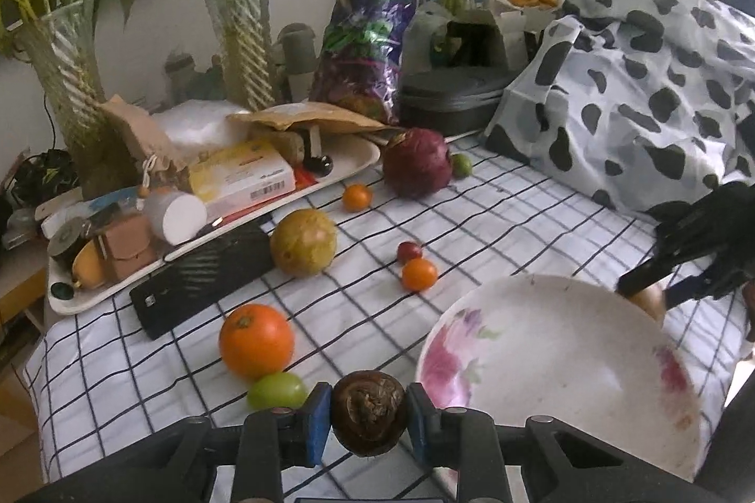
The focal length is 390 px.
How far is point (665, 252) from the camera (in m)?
0.201
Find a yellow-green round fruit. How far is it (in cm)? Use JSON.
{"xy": [303, 241], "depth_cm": 29.8}
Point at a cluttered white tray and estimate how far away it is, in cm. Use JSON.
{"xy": [357, 161], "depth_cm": 45.8}
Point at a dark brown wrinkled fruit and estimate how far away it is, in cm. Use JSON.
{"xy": [368, 420], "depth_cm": 12.6}
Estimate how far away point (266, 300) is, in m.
0.316
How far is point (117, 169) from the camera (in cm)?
40.6
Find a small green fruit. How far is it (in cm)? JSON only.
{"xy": [276, 391], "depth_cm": 23.1}
